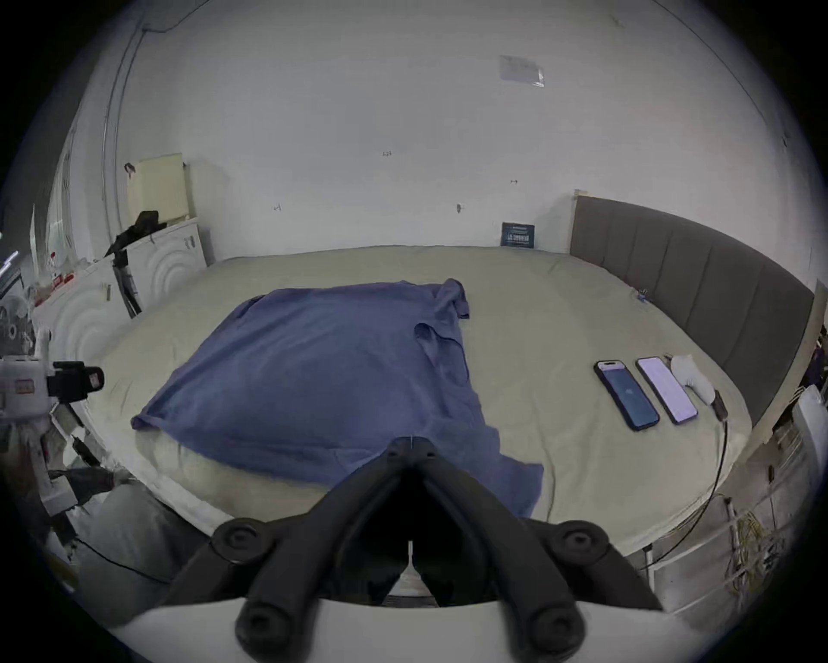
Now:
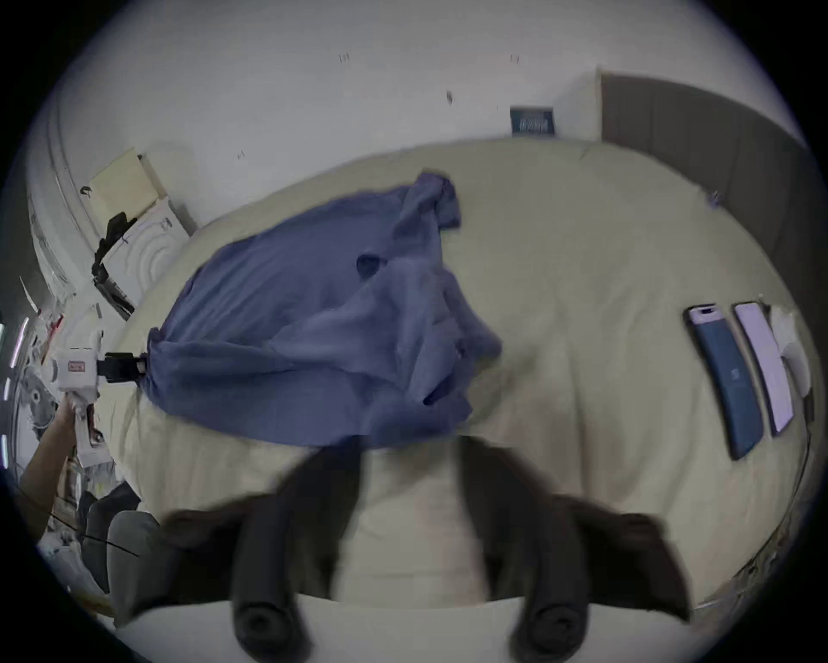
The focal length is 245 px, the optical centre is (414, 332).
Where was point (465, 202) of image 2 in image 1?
[470, 301]
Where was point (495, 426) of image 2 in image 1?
[498, 403]
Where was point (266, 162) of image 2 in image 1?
[299, 224]
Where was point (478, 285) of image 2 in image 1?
[484, 349]
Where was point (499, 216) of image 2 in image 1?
[493, 314]
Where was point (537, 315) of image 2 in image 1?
[513, 363]
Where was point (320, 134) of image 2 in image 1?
[352, 215]
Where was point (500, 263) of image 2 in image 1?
[494, 339]
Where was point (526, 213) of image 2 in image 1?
[508, 313]
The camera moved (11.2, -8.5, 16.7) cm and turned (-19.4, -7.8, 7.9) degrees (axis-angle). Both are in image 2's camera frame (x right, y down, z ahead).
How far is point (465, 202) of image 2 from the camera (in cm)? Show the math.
Same point in image 1: (470, 301)
Lens distortion: too large to triangulate
Depth by eye ≈ 31.6 cm
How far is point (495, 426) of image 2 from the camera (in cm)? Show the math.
Same point in image 1: (498, 403)
Lens distortion: too large to triangulate
Depth by eye ≈ 13.7 cm
